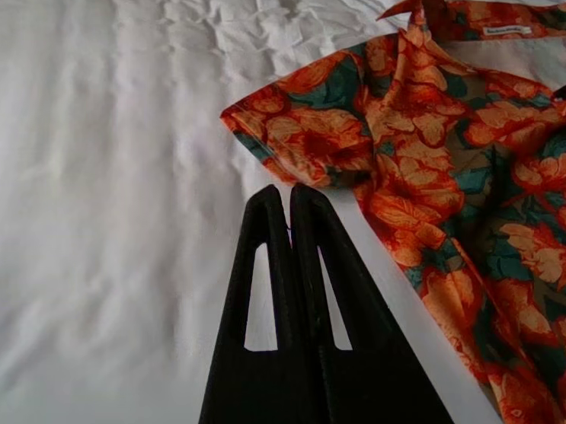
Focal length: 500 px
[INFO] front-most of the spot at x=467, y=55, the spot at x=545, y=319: The spot at x=545, y=319
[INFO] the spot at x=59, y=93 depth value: 52.1 centimetres
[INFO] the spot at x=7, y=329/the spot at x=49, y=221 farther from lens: The spot at x=49, y=221
